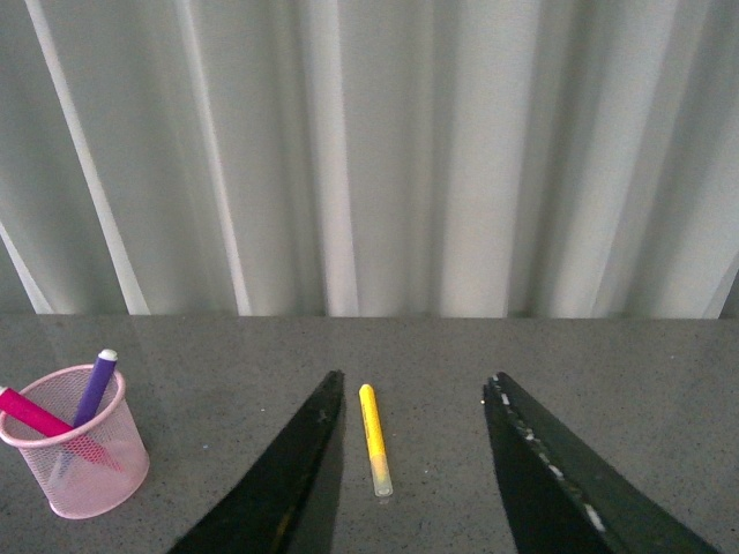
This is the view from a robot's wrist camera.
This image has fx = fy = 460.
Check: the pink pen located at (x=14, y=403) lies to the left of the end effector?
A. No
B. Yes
B

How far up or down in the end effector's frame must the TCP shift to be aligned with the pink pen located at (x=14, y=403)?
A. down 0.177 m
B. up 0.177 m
A

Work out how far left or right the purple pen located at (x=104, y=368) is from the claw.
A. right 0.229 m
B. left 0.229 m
B

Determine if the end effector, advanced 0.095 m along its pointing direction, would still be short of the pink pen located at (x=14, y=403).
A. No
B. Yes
B

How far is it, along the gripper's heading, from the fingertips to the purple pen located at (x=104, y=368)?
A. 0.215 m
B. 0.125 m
A

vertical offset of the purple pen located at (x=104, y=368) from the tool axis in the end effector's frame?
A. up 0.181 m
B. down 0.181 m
B

